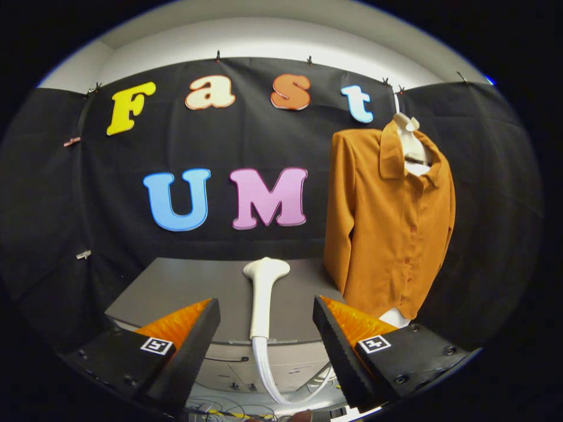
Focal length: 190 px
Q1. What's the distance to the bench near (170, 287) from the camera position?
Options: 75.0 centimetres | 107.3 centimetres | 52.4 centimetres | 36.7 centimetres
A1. 36.7 centimetres

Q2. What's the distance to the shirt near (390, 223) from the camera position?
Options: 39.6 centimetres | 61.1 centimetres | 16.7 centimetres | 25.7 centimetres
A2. 39.6 centimetres

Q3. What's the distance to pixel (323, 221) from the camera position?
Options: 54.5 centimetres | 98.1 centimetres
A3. 98.1 centimetres

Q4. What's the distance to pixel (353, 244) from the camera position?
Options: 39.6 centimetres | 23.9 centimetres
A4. 39.6 centimetres

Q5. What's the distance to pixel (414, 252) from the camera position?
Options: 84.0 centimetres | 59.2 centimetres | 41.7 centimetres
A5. 41.7 centimetres

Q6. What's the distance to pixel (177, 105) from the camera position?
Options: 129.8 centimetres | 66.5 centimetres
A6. 66.5 centimetres

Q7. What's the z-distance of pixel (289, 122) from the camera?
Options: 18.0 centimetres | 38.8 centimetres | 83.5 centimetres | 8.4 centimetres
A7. 83.5 centimetres

